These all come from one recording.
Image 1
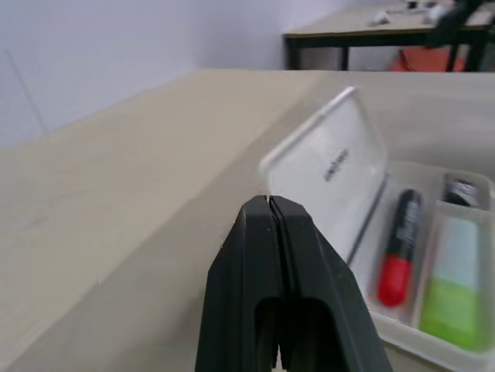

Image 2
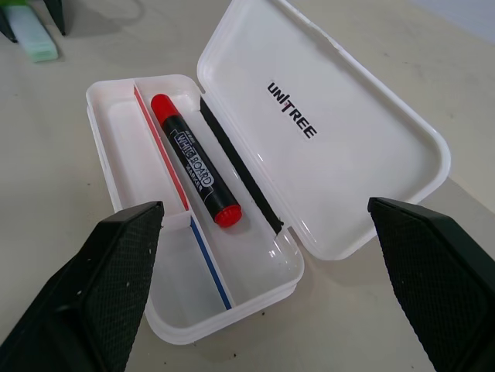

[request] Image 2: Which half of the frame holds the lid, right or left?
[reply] right
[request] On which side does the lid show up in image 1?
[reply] right
